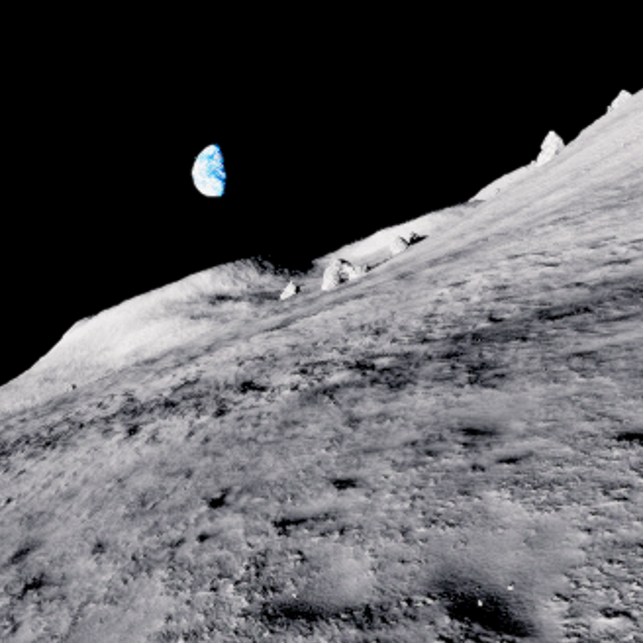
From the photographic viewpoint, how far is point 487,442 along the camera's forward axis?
855cm

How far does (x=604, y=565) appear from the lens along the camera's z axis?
16.8 ft

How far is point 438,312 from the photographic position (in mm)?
23027

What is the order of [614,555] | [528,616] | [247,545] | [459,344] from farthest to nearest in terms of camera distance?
[459,344], [247,545], [614,555], [528,616]

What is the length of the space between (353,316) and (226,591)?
84.9ft

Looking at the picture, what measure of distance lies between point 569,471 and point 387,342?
14.1 metres

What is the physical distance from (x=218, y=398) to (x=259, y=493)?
1290 centimetres

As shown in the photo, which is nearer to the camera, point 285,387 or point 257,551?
point 257,551

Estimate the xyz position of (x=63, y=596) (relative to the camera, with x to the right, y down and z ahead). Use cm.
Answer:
(-339, 352, 850)

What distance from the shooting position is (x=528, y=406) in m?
9.36

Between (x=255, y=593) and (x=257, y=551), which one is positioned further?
(x=257, y=551)

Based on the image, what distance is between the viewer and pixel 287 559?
7185 mm

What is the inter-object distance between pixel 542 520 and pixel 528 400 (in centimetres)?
374

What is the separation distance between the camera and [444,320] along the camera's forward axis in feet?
68.6

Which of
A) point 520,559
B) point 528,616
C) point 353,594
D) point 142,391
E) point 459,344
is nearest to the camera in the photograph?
point 528,616

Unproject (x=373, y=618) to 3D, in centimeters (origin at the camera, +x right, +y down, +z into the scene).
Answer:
(38, 232, 549)

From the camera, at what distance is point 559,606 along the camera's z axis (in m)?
4.83

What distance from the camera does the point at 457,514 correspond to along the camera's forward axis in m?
6.80

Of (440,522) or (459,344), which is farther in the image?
(459,344)

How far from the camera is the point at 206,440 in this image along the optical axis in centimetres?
1570

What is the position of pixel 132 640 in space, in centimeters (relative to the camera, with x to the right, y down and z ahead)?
(-191, 310, 661)

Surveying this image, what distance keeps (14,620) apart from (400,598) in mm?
5486

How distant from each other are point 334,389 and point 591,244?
43.3 feet
